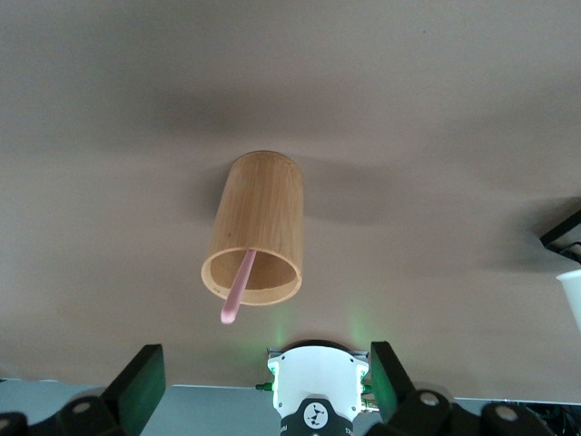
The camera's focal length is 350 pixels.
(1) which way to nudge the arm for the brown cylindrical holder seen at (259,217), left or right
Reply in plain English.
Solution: Hmm, left.
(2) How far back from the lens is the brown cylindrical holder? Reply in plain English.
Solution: That's 289 millimeters.
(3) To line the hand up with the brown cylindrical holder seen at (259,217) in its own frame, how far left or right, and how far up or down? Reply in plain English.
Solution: Move 16 millimeters to the left and 46 millimeters up.
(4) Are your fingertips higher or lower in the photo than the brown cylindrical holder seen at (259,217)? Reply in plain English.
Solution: The fingertips are lower in the photo.
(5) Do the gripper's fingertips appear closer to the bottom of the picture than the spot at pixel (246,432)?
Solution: No.
